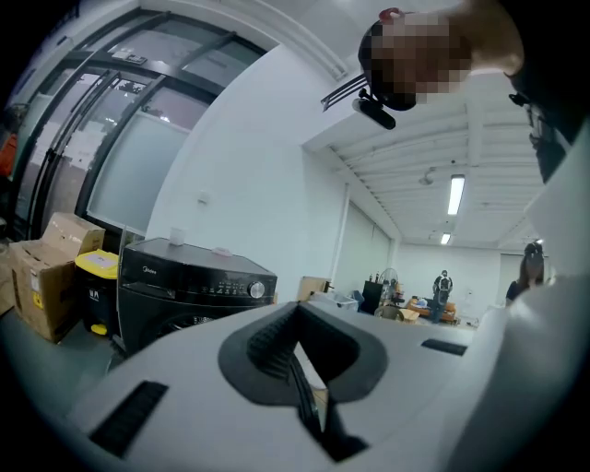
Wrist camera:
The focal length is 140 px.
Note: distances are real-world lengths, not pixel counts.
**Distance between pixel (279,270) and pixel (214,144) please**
1.44 m

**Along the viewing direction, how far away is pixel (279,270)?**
1.53 m

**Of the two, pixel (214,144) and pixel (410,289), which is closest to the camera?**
pixel (214,144)

